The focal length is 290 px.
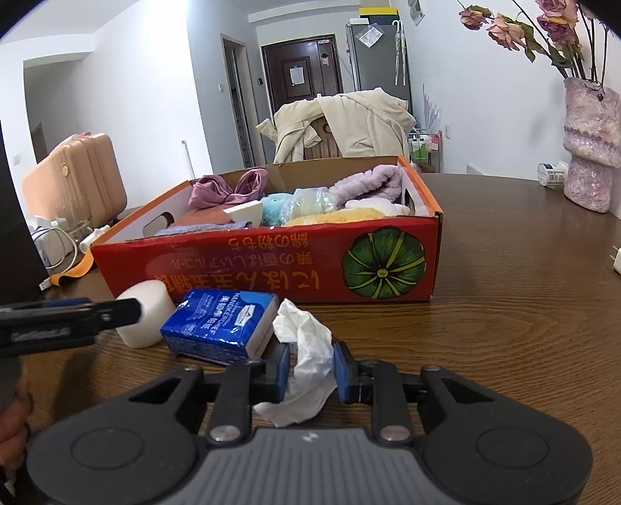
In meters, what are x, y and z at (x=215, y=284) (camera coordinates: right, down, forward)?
(-0.079, 0.003, 0.228)

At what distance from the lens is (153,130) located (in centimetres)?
236.3

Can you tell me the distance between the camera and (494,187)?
42.9 centimetres

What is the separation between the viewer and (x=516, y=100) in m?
0.618

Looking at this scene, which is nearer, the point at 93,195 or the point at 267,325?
the point at 267,325

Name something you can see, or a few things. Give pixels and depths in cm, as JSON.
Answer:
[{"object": "crumpled tissue", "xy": [307, 350], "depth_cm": 12.7}, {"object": "blue tissue pack", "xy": [221, 326], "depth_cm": 17.9}]

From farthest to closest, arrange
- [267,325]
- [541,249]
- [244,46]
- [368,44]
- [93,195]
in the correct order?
[244,46] → [368,44] → [93,195] → [541,249] → [267,325]

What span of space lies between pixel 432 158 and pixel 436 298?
73.62 inches

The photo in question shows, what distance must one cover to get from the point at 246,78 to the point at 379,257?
4.266m

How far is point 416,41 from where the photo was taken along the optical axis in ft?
5.278

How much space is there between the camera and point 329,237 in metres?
0.185

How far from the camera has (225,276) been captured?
220 millimetres

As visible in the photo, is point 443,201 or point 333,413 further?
point 443,201

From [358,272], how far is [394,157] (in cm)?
23.2

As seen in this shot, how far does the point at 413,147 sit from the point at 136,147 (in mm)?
2760

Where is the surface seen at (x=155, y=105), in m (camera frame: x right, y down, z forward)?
(-1.581, -1.766, 2.205)

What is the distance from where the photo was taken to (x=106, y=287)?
308 millimetres

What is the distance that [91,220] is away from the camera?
48.9 cm
